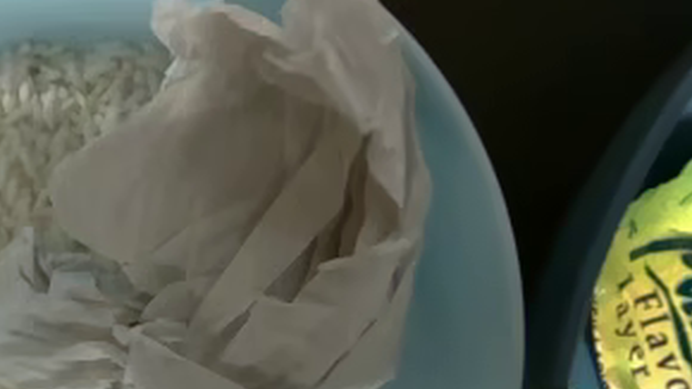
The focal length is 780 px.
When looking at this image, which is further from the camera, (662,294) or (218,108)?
(662,294)

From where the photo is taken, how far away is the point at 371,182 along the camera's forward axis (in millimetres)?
100

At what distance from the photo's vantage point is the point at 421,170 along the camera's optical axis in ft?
0.341

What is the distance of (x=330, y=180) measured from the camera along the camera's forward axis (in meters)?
0.102

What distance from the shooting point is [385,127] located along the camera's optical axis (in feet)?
0.318

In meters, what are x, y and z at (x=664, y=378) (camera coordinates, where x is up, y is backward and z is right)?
(-0.033, -0.154, 0.056)

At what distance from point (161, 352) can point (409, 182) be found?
0.128ft

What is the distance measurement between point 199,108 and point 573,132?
89 mm

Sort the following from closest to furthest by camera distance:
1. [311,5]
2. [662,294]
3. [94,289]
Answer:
[311,5]
[94,289]
[662,294]

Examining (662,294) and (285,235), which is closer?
(285,235)

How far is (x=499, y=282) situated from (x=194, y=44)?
54 millimetres

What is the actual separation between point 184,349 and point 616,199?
2.43 inches

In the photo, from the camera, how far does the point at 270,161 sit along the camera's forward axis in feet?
0.337

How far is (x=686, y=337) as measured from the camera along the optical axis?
15.5 cm

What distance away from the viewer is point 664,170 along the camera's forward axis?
0.156m

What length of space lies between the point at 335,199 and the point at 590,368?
0.078m

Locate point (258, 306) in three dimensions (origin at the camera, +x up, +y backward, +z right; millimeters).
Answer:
(-14, -100, -11)

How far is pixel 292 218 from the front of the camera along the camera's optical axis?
0.102 metres

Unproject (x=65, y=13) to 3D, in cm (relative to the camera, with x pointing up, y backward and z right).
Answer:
(3.0, -12.0, -4.5)

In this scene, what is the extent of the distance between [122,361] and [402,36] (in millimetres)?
61

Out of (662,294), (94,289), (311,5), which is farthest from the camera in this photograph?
(662,294)

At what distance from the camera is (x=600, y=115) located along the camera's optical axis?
6.51 inches
